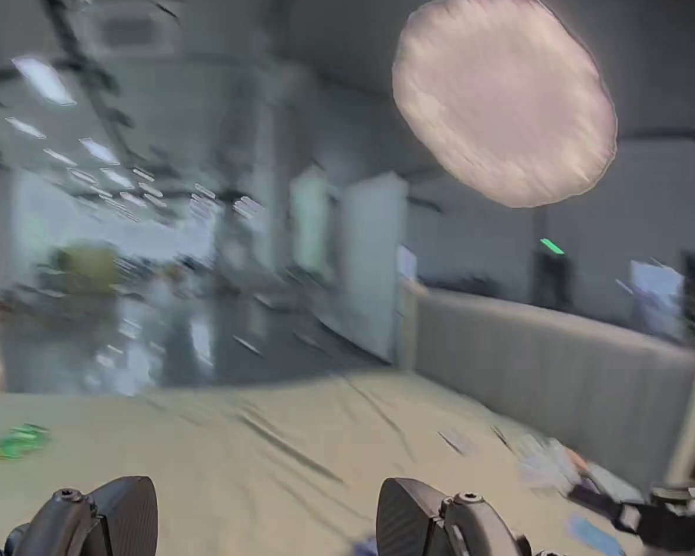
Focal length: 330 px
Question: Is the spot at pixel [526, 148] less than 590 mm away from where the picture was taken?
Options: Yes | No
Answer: No

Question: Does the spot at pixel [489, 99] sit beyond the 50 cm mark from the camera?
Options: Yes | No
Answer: Yes

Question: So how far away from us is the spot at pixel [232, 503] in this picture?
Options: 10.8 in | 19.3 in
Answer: 19.3 in

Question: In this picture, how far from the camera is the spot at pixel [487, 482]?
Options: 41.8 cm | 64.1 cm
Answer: 64.1 cm

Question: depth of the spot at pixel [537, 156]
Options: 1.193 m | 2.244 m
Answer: 1.193 m

